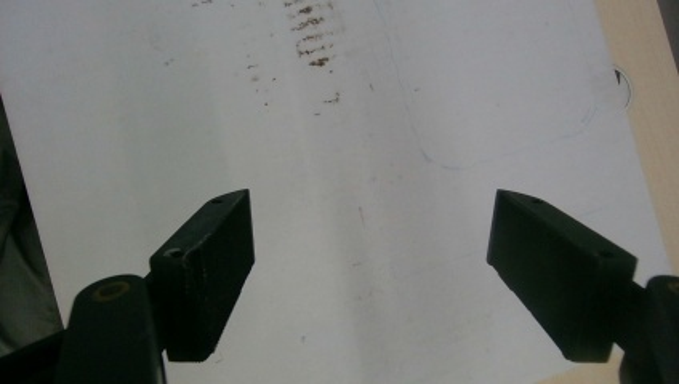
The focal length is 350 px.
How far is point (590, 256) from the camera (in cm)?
6.8
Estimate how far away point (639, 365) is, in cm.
6.2
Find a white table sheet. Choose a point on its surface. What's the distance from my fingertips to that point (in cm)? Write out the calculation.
Where the fingertips would meet: at (366, 211), depth ≈ 11.2 cm
White table sheet: at (361, 120), depth ≈ 28.9 cm
Ahead = object depth − fingertip depth = 28.9 − 11.2 = 17.7 cm
Right of the fingertips ≈ 1.0 cm
Down from the fingertips ≈ -6.5 cm
Total distance = √(ahead² + right² + down²) = √(17.7² + 1.0² + (-6.5)²) = 18.9 cm
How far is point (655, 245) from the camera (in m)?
0.318
